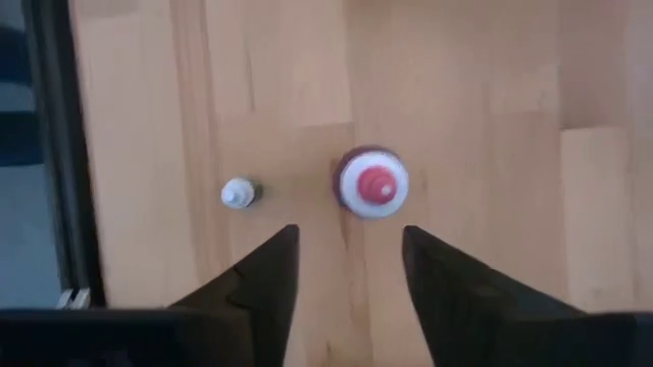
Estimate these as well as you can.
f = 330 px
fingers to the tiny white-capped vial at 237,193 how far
roughly 10.5 cm
